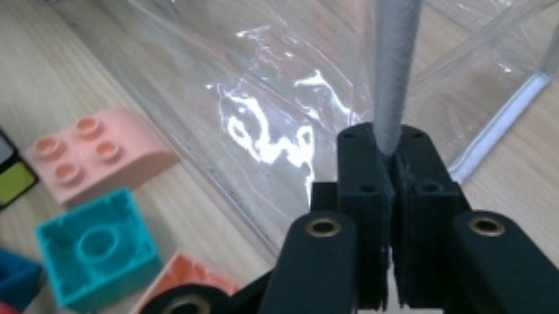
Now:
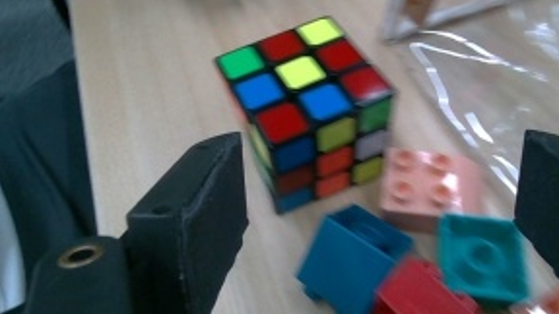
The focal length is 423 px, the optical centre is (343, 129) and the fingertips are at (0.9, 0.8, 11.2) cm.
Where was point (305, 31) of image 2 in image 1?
out of view
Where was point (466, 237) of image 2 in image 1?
[81, 232]
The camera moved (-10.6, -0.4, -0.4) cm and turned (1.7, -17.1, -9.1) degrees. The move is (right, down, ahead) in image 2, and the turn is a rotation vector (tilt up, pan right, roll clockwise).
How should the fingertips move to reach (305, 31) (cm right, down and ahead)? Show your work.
In image 1: out of view, so can't triangulate
Estimated depth: about 18.4 cm
Right of the camera = (x - centre x) * depth / focal length = (305 - 343) * 18.4 / 423 = -1.7 cm
Down from the camera = (y - centre y) * depth / focal length = (31 - 129) * 18.4 / 423 = -4.3 cm
From the fingertips = (right, down, depth) - fingertips = (-1.7, -4.3, 18.4) - (0.9, 0.8, 11.2) = (-2.6, -5.1, 7.2) cm
Between the fingers? no
